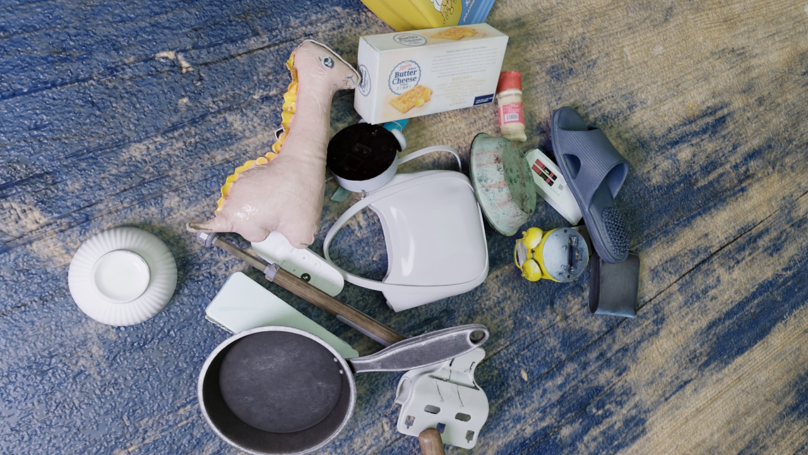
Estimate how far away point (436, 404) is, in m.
0.77
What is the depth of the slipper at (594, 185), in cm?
90.8
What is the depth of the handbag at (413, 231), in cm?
80.7
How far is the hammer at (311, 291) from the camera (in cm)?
73.0
